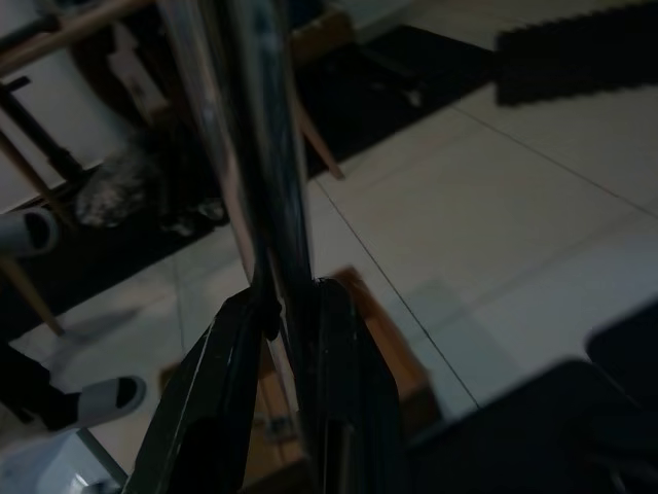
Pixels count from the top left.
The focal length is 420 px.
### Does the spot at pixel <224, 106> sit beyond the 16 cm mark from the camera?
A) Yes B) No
B

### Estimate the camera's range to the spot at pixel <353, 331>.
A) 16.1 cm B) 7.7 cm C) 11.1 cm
B

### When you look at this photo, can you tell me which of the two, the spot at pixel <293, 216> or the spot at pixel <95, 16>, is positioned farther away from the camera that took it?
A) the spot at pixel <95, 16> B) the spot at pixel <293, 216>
A

